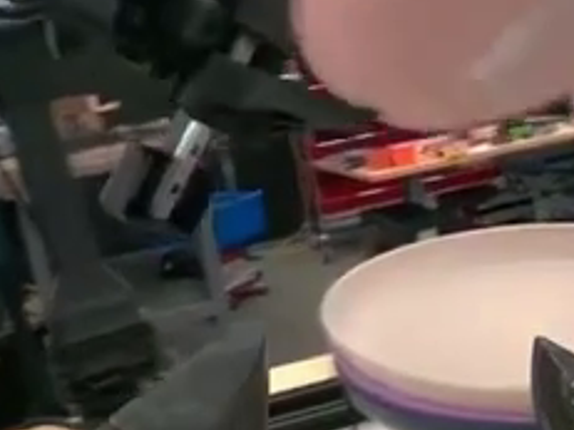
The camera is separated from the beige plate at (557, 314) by 1.4 ft.
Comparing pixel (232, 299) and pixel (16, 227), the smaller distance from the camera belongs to pixel (16, 227).
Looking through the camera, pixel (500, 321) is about 1.4 ft away.
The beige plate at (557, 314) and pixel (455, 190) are 9.6 ft apart.
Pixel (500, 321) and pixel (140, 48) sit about 0.8 ft from each other.
